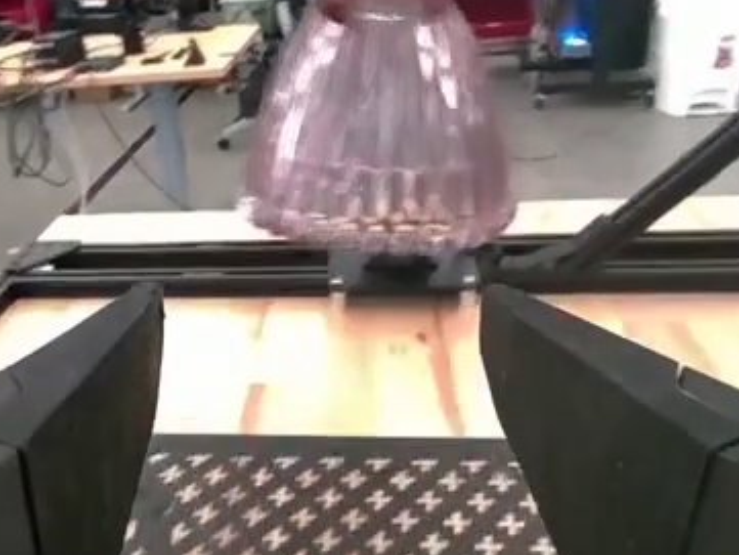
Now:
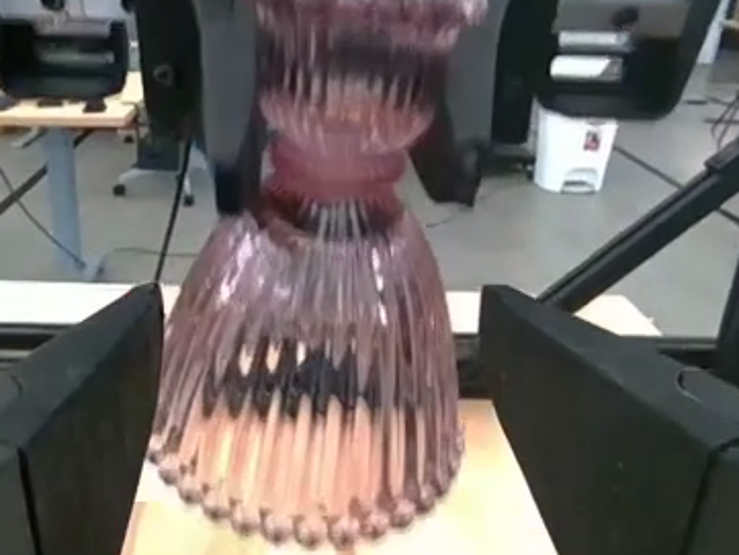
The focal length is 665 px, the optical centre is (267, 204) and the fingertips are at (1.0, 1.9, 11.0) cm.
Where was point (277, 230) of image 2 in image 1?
[342, 18]
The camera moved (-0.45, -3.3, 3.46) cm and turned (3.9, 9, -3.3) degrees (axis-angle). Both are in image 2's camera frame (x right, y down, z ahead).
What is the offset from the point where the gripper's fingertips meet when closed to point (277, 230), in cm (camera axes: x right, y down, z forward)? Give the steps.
Same point in image 1: (342, 18)
Lens distortion: small
Corrected for the turn = (342, 18) rotated by (-3.9, -9, 3.3) degrees = (246, 69)
Parallax in y = 69 − 230 = -161 px
Pixels from centre = 69 − 204 = -135 px
Depth = (focal length × move down − pixels from centre × move ahead) / parallax = (665 × (-3.3) − (-135) × 3.46) / (-161) = (-2194.5 − (-467.1)) / (-161) = -1727.4 / (-161) = 10.7 cm
Right of the camera = (x − centre x) × depth / focal length = (277 − 267) × 10.7 / 665 = 0.2 cm
Down from the camera = (y − centre y) × depth / focal length = (230 − 204) × 10.7 / 665 = 0.4 cm
Offset = (right, down, depth) − fingertips = (0.2, 0.4, 10.7) − (1.0, 1.9, 11.0) = (-0.8, -1.5, -0.3) cm
Between the fingers? maybe
